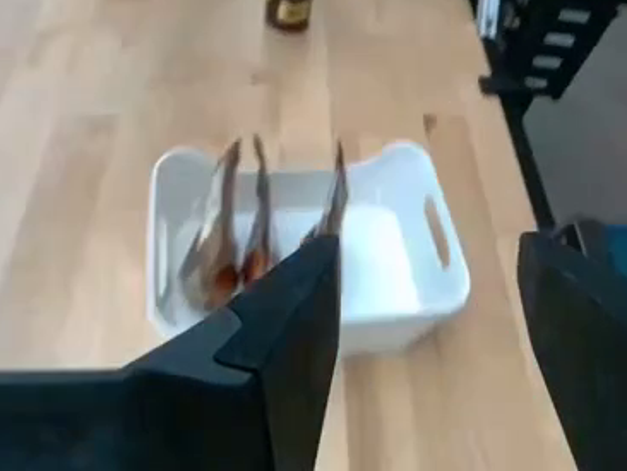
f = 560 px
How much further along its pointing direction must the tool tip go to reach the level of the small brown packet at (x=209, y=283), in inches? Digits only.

7.8

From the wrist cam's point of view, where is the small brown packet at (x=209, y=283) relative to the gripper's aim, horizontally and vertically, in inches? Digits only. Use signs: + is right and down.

-4.4, 5.0

